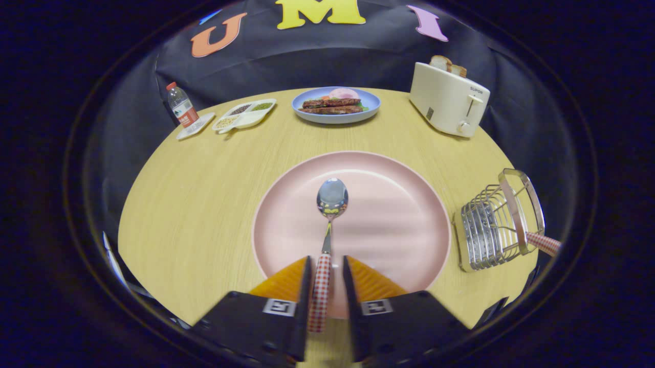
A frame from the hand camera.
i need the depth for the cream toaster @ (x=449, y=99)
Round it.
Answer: Close to 20 cm.
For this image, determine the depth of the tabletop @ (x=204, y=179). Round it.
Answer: 21 cm.
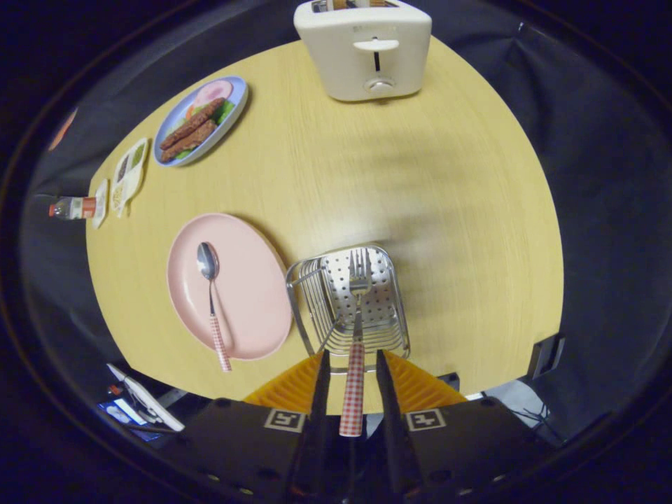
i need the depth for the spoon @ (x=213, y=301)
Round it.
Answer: Close to 27 cm.
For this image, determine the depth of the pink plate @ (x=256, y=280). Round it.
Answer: 25 cm.
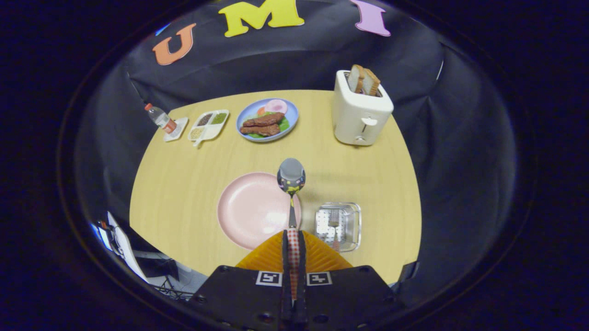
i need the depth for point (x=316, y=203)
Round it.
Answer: Close to 32 cm.
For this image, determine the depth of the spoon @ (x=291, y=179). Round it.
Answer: 16 cm.
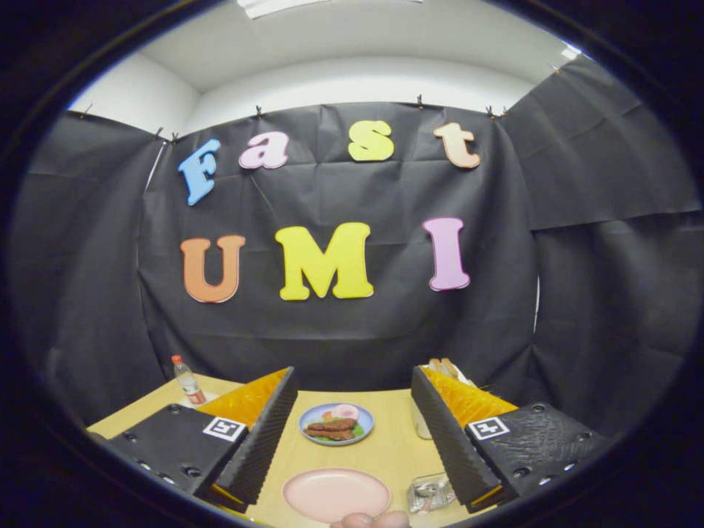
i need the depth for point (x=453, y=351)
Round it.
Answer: Close to 78 cm.
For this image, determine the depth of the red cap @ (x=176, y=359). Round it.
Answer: 45 cm.
